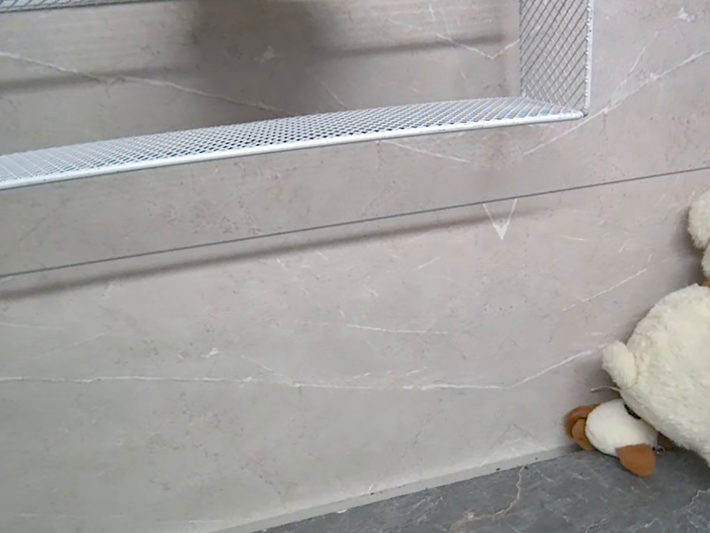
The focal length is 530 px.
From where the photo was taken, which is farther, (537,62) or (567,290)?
(567,290)

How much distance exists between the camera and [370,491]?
491 millimetres

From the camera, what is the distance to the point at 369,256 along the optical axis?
0.444m

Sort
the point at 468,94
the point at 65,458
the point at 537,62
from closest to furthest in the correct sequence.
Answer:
the point at 537,62, the point at 468,94, the point at 65,458

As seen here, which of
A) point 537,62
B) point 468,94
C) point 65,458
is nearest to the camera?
point 537,62

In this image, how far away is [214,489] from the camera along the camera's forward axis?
47.6 centimetres

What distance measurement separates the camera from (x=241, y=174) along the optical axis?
42.0 centimetres

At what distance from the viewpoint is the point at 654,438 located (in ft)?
1.411

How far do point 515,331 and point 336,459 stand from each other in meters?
0.197

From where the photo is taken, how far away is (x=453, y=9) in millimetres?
408

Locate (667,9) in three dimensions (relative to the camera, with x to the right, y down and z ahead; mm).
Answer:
(263, -201, 422)

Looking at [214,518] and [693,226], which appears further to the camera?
[214,518]

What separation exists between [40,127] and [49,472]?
0.831 ft

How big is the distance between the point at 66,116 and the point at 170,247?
0.346ft

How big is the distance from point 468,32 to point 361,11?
0.276 ft

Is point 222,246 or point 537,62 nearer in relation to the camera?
point 537,62

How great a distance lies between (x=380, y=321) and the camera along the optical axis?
0.457m

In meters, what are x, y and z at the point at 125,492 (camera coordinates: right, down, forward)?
(-0.188, 0.178, 0.468)

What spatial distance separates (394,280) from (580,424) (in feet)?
0.718

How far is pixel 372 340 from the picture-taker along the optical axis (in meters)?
0.460

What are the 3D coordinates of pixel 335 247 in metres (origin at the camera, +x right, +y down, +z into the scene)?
(-0.013, -0.014, 0.440)

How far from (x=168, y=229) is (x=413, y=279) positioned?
195 millimetres

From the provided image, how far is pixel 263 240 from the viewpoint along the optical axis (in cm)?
43.3
